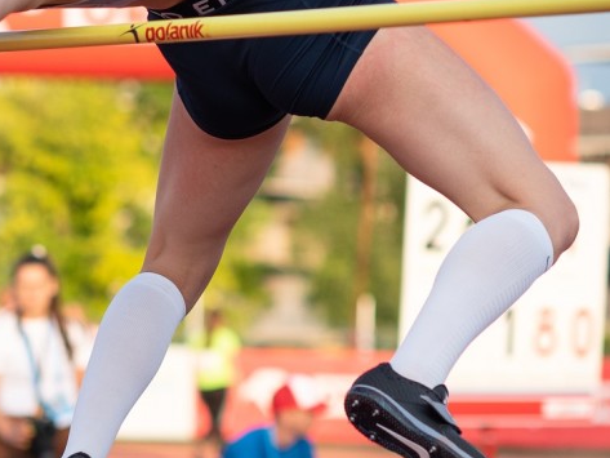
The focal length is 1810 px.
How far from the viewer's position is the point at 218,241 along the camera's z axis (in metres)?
3.39

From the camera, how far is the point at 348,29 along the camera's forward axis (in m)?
2.77

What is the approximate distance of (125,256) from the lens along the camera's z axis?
3567 cm

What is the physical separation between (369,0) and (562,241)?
1.70 feet

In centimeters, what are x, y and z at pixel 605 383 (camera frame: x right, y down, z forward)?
(322, 166, 1984)

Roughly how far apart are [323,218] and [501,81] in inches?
1251

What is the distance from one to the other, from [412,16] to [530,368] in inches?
174

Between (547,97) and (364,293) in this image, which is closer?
(547,97)

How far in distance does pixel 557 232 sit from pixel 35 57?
9599 mm

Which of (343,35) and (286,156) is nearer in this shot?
(343,35)

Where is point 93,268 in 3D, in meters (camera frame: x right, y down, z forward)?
(-4.18, 0.80, 35.76)

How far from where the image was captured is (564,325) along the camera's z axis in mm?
7016

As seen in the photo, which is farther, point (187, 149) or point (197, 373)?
point (197, 373)

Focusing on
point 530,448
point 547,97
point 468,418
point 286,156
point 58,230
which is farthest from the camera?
point 286,156

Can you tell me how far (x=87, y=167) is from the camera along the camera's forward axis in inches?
1413

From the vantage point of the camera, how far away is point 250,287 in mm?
38497

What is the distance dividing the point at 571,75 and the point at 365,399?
9.85m

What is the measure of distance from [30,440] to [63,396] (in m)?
0.22

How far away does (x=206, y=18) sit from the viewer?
284 centimetres

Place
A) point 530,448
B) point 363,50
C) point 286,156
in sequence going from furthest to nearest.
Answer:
point 286,156
point 530,448
point 363,50

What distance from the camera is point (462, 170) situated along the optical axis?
9.79 feet

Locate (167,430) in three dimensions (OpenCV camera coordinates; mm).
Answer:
(-1472, 2145, 19369)

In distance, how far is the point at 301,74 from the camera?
2.99 meters
